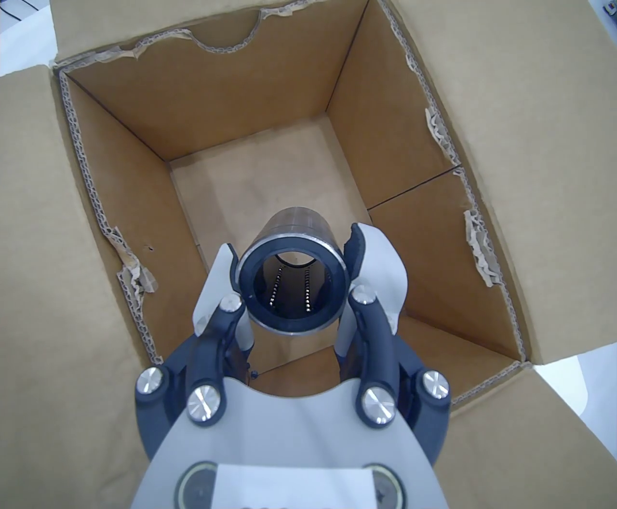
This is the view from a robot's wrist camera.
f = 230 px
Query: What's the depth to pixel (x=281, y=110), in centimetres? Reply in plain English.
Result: The estimated depth of pixel (x=281, y=110) from the camera is 25.9 cm.
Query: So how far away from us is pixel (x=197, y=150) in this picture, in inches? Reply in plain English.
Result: From the viewpoint of this photo, pixel (x=197, y=150) is 11.0 in away.
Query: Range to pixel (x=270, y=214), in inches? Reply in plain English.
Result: Looking through the camera, pixel (x=270, y=214) is about 11.4 in away.
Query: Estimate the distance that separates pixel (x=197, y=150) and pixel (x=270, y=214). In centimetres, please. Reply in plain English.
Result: As the crow flies, pixel (x=197, y=150) to pixel (x=270, y=214) is 11.7 cm.
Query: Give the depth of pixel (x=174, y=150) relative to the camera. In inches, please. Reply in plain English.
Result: From the viewpoint of this photo, pixel (x=174, y=150) is 10.2 in away.
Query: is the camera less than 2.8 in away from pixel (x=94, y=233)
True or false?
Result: False.
